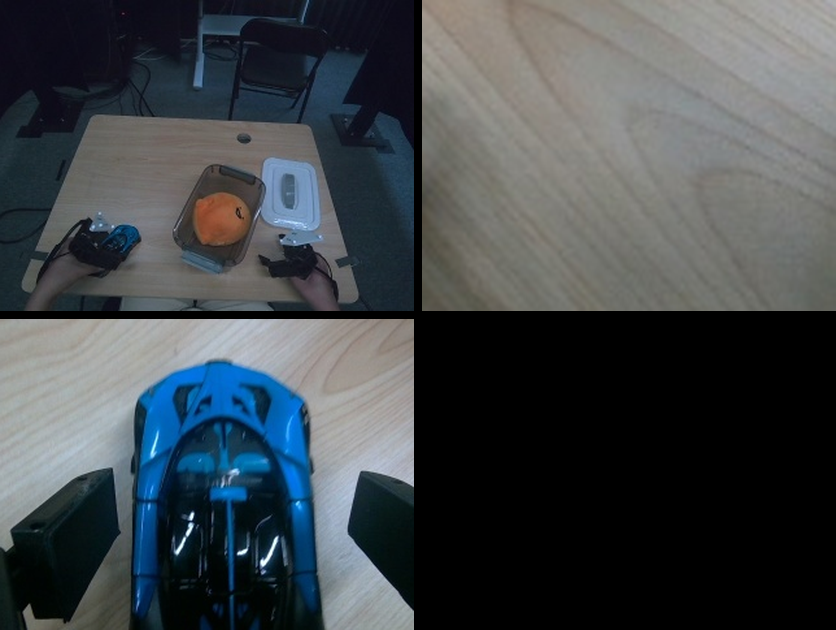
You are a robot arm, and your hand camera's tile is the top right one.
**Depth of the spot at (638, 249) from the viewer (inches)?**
4.0

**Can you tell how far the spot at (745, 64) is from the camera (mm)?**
112

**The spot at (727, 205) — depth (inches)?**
4.1

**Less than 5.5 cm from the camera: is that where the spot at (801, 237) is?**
No

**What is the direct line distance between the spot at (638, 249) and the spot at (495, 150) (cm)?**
2.8

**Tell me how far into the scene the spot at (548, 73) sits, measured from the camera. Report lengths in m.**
0.110

